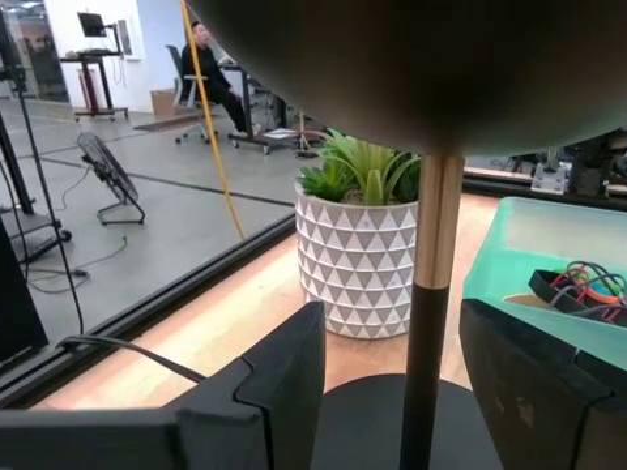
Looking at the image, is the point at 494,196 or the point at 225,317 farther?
the point at 494,196

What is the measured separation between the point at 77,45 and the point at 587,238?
17.944 feet

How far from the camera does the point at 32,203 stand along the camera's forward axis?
2.700 metres

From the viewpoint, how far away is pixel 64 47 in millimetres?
4663

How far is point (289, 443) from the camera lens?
0.070 metres

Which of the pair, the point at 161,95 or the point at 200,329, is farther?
the point at 161,95

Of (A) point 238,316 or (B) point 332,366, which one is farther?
(A) point 238,316

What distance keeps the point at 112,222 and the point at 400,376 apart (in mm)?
2787

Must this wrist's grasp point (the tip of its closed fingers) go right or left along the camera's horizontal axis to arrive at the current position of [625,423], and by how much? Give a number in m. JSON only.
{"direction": "right", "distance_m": 0.018}

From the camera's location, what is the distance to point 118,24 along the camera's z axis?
15.592 ft

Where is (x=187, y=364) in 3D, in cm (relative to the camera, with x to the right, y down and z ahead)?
(-9.9, 10.4, 34.4)

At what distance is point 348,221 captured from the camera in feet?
1.075

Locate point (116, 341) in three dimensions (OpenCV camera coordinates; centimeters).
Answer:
(-15.5, 8.5, 34.9)

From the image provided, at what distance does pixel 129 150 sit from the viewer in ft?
13.852

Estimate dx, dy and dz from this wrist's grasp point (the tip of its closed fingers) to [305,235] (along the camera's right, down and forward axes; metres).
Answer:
(-0.026, -0.020, 0.254)

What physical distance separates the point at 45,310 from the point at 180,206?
3.870 feet

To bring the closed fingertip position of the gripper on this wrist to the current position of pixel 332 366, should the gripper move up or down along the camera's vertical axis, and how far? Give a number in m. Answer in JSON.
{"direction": "down", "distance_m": 0.085}

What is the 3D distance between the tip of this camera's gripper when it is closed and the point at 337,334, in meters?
0.275

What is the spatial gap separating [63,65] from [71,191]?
7.022 feet

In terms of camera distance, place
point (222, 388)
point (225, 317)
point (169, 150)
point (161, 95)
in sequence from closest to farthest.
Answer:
1. point (222, 388)
2. point (225, 317)
3. point (169, 150)
4. point (161, 95)

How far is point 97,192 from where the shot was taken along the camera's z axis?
10.694 feet

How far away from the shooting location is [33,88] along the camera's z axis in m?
4.720

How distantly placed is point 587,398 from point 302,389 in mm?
46

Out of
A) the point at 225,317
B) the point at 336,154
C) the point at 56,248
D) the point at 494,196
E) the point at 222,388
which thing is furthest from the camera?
the point at 56,248

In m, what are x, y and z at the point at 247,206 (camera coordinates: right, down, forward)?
(-0.426, -0.184, 2.841)

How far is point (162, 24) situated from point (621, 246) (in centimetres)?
554.2

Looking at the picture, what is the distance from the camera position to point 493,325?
0.275 ft
